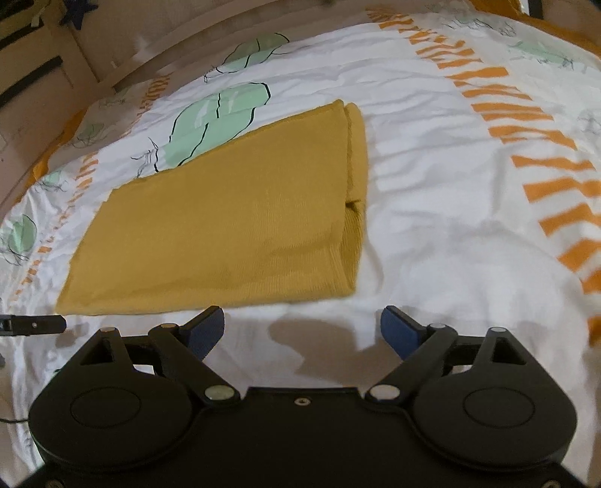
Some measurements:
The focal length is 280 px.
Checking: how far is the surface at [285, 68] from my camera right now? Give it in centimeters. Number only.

46.8

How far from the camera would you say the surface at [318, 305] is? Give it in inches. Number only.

6.3

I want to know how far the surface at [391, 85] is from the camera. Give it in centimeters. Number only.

29.8

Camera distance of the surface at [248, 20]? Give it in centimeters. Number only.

82.9

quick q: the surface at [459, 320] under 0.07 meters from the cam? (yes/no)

No.

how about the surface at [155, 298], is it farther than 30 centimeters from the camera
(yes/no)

No.

